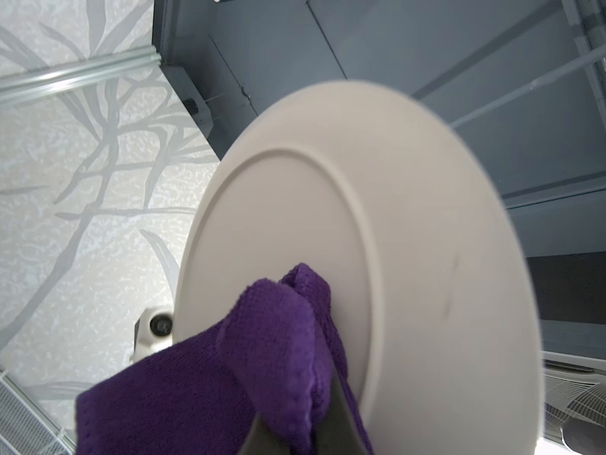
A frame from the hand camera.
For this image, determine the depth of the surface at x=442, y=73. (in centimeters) 190.2 centimeters
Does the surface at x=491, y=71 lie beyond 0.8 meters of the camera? yes
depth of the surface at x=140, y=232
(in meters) 0.584 meters
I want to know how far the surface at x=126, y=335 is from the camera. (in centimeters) 54.2 centimeters
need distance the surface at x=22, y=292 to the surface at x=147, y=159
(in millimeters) 334 millimeters
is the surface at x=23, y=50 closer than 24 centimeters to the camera no
